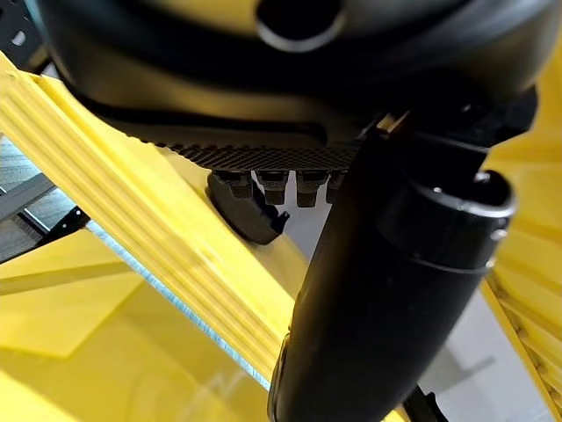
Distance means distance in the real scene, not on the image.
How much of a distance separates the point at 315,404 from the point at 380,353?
0.093 feet

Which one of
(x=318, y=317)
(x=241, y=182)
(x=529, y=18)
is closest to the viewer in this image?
(x=529, y=18)

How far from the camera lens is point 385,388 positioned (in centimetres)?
6.5

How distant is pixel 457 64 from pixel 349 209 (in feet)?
0.10

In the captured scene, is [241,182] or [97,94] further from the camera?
[241,182]

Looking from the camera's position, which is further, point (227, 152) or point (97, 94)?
point (227, 152)

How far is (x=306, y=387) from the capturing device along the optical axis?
2.83 inches

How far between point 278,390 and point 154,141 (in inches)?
3.28

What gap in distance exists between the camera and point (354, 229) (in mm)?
54

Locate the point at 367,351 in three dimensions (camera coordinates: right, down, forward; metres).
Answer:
(0.017, 0.029, 0.061)

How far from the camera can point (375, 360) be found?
2.41 inches

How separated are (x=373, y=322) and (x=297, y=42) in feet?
0.18

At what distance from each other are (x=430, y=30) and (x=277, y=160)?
51 millimetres

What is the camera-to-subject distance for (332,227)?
2.49 inches

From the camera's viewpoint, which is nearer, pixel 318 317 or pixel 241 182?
pixel 318 317

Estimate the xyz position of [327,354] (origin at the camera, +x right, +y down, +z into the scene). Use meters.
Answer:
(0.008, 0.032, 0.064)

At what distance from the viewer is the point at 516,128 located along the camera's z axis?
49 millimetres

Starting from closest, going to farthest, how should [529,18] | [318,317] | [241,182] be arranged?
[529,18] < [318,317] < [241,182]

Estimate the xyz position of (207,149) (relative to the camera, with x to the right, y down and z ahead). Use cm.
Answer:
(-2.4, -2.0, 7.3)

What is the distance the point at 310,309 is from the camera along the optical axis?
67mm

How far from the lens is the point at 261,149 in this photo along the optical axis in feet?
0.24

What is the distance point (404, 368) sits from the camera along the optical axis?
6.1 cm

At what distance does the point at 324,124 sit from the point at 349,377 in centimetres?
6.0
